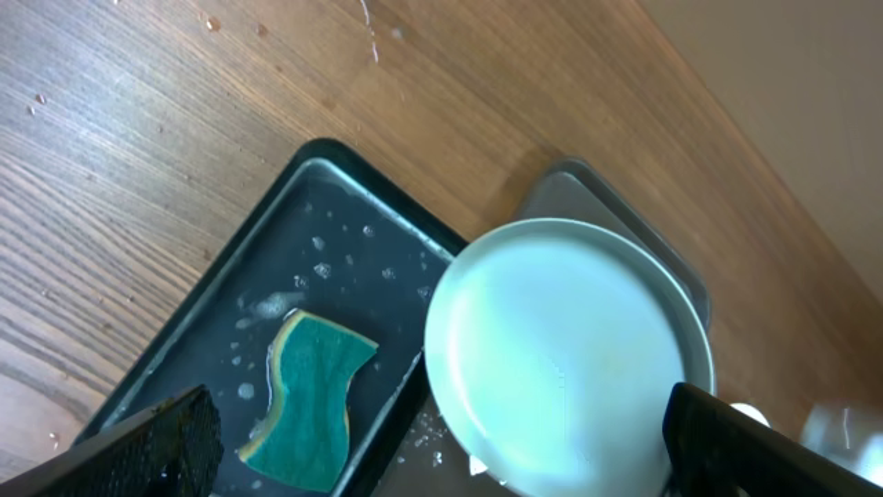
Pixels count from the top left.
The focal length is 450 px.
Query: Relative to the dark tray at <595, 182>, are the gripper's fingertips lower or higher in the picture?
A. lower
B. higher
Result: A
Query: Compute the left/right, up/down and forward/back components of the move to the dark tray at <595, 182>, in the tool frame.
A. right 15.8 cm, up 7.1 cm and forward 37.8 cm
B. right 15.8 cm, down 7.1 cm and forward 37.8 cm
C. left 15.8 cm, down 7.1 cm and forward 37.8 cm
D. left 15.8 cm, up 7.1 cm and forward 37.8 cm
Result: B
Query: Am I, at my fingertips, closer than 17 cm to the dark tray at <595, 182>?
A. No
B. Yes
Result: A
